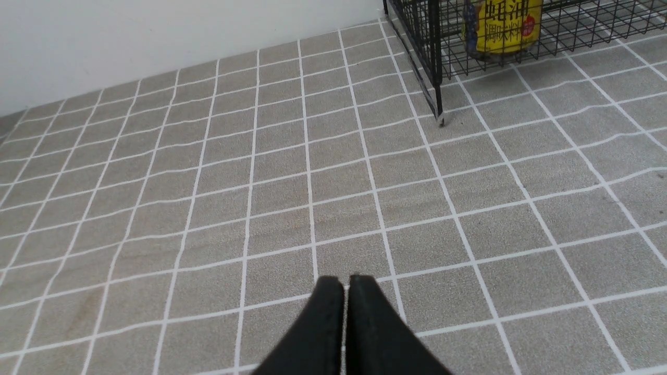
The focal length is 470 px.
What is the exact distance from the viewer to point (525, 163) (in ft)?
1.08

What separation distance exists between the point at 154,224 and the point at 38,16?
1.032 ft

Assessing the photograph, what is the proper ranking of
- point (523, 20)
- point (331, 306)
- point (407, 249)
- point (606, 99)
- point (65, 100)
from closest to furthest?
1. point (331, 306)
2. point (407, 249)
3. point (523, 20)
4. point (606, 99)
5. point (65, 100)

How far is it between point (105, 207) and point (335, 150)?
197mm

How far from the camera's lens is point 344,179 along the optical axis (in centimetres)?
35.7

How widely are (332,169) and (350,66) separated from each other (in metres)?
0.16

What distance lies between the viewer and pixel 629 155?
1.027 feet

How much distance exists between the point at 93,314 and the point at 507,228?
271 mm

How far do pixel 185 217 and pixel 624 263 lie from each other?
0.963 feet

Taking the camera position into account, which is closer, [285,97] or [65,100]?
[285,97]

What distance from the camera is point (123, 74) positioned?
1.837 ft

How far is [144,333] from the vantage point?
289 millimetres

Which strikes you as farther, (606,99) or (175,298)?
(606,99)

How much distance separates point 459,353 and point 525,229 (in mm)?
93

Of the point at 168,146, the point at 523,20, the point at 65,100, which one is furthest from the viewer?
the point at 65,100

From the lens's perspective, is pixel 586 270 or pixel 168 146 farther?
pixel 168 146

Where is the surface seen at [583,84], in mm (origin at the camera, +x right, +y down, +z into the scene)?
(200, -88, 381)

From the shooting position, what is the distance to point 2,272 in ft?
1.18

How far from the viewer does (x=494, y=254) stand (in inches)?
11.04

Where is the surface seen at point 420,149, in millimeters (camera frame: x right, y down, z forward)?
(66, -34, 365)

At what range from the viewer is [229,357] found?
26.6 centimetres

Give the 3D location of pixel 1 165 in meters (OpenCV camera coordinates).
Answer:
(-0.338, -0.029, 0.478)

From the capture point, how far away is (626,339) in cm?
22.9
